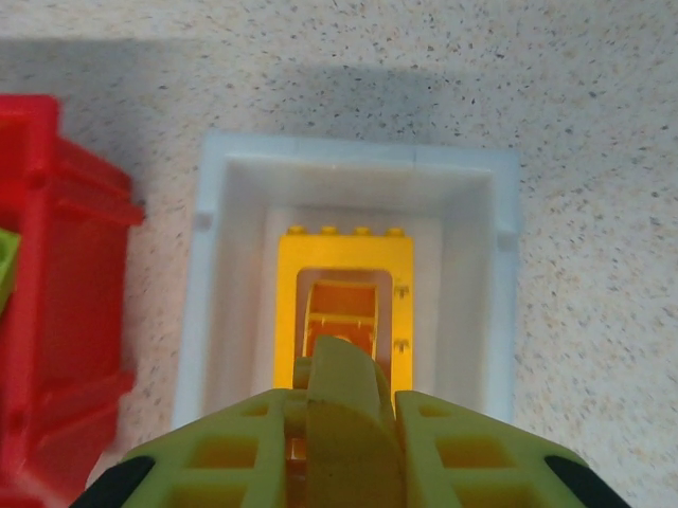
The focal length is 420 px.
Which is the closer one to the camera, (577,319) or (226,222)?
(226,222)

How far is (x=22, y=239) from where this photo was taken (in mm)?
154

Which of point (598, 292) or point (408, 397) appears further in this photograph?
point (598, 292)

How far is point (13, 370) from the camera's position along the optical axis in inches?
5.83

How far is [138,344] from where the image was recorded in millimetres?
226

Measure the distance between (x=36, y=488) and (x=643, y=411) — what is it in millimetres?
282

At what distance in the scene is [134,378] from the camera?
0.222 metres

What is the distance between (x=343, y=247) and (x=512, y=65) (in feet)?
0.503

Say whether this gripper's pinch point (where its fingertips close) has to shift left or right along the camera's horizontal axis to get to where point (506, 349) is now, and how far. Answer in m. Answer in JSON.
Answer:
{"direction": "right", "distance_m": 0.057}

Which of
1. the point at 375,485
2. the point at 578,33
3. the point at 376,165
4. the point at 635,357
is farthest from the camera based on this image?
the point at 578,33

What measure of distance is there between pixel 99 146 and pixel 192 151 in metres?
0.055

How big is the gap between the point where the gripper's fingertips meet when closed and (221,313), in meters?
0.085

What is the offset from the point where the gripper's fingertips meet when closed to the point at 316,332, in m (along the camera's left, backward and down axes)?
(0.012, -0.091, -0.002)

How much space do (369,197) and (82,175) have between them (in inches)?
4.93

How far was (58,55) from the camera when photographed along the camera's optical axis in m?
0.246

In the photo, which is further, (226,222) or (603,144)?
(603,144)

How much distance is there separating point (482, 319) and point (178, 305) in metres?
0.160

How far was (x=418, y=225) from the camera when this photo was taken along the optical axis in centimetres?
23.0

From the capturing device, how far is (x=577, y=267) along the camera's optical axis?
0.227 m

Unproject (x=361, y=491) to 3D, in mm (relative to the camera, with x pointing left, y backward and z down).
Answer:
(-4, -69, 39)

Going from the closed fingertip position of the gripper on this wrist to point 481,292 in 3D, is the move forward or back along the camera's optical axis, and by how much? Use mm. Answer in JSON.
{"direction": "forward", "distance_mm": 64}

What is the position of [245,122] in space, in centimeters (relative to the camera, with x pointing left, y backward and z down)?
(5.5, -23.9, -7.9)

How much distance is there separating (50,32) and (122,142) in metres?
0.084

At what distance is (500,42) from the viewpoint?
242 mm

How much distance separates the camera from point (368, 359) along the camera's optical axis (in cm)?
8.6

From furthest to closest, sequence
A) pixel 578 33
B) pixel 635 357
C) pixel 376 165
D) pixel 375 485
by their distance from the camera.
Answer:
pixel 578 33 → pixel 635 357 → pixel 376 165 → pixel 375 485

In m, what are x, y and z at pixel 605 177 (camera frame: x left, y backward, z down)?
(-0.150, -0.232, -0.046)
